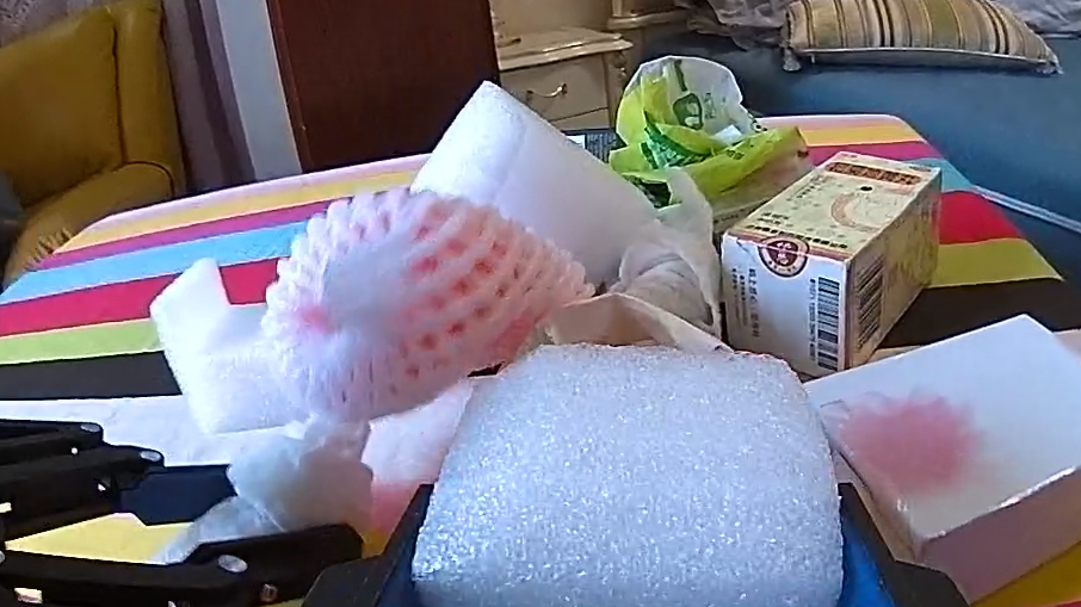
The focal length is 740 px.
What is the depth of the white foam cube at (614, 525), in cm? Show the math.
Real span ≈ 6.3 cm
Endpoints: (419, 536), (839, 513)
Apparent span = sqrt((839 - 419)^2 + (536 - 513)^2) = 421 px
Depth = focal length * real span / apparent span = 740 * 6.3 / 421 = 11.1 cm
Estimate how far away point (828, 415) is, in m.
0.188
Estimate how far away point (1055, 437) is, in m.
0.166
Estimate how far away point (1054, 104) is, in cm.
103.8
